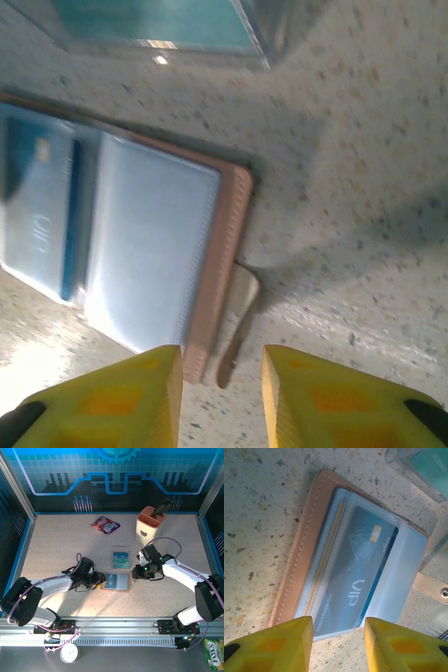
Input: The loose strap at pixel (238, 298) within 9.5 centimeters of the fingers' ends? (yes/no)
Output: yes
